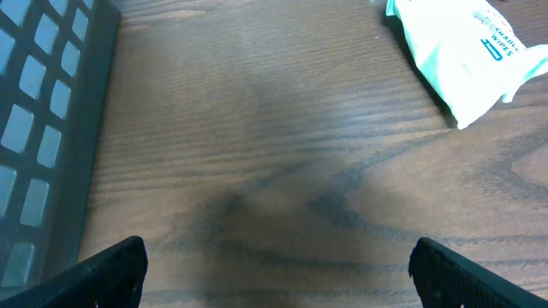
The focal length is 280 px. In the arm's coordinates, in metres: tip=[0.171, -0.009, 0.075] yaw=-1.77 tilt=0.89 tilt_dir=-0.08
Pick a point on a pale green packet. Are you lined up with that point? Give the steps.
Pale green packet: at (476, 63)
Where the gripper would land if lowered straight down: (293, 264)
Gap right in the picture ≈ 0.126 m
Gap up in the picture ≈ 0.124 m
Picture right, in the arm's axes = (cos(yaw), sin(yaw)) = (cos(-1.77), sin(-1.77)) = (-0.198, -0.980)
Picture up, in the arm's axes = (-sin(yaw), cos(yaw)) = (0.980, -0.198)
Move = gap right × picture right + gap up × picture up = 0.126 × (-0.198, -0.980) + 0.124 × (0.980, -0.198) = (0.097, -0.148) m
Goal = tip + move = (0.171, -0.009) + (0.097, -0.148) = (0.268, -0.157) m
Length of the move = √(0.097² + (-0.148)²) = 0.177 m
Lined up (within 0.02 m)? 0.177 ≥ 0.02, so no
